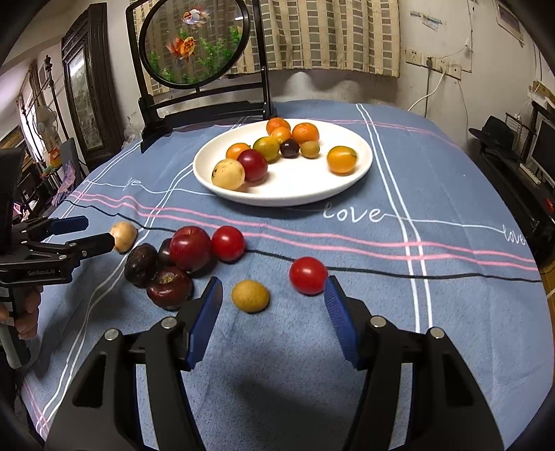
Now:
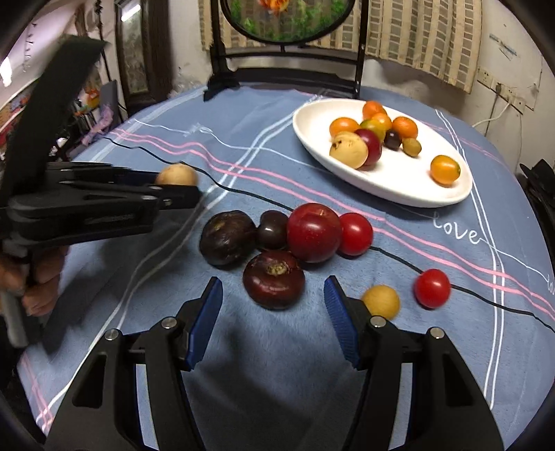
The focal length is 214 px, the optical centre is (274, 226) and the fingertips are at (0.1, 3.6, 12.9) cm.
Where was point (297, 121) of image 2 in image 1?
[197, 159]
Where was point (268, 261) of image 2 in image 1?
[162, 274]
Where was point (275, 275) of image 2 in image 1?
[165, 283]
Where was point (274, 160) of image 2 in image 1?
[183, 197]
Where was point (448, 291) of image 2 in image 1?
[324, 275]
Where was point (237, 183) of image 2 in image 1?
[155, 222]
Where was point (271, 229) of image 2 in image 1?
[167, 252]
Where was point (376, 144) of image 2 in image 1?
[260, 160]
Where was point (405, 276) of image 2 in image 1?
[283, 269]
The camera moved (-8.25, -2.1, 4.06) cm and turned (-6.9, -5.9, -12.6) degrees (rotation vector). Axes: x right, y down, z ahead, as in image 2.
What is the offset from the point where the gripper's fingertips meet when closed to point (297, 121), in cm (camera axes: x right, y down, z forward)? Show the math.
Match in image 1: (197, 159)
Lens distortion: too large to triangulate
Depth: about 24.0 cm
Right of the camera: about 2.7 cm
Down from the camera: about -12.9 cm
From the fingertips = (right, down, depth) - fingertips = (2.7, -12.9, 24.0) - (0.1, 3.6, 12.9) = (2.6, -16.5, 11.1) cm
Between the fingers? no
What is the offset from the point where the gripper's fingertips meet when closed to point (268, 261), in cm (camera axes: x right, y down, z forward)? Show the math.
Match in image 1: (162, 274)
Lens distortion: too large to triangulate
Depth: about 13.7 cm
Right of the camera = (x - centre x) * depth / focal length = (268 - 274) * 13.7 / 214 = -0.4 cm
Down from the camera = (y - centre y) * depth / focal length = (261 - 226) * 13.7 / 214 = 2.2 cm
From the fingertips = (right, down, depth) - fingertips = (-0.4, 2.2, 13.7) - (0.1, 3.6, 12.9) = (-0.5, -1.4, 0.8) cm
Between the fingers? maybe
